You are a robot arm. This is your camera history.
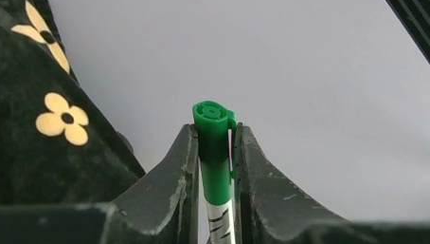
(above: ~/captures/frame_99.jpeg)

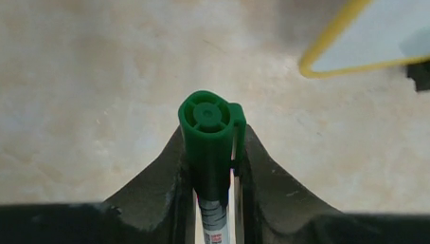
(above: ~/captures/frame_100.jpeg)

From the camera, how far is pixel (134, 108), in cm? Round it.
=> I'd estimate 26 centimeters.
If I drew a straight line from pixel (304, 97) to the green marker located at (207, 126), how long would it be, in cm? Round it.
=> Estimated: 19 centimeters.
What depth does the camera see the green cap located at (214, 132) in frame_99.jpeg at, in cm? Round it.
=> 14 centimeters or so.
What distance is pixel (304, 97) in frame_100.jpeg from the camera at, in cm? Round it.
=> I'd estimate 28 centimeters.
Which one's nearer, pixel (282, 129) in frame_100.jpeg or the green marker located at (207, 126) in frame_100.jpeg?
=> The green marker located at (207, 126) in frame_100.jpeg, I think.
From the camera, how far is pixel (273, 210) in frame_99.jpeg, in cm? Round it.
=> It's roughly 8 centimeters from the lens.
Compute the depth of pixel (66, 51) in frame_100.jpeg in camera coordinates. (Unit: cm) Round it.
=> 24 centimeters.
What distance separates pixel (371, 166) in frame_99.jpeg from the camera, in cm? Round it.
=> The camera is 91 centimeters from pixel (371, 166) in frame_99.jpeg.
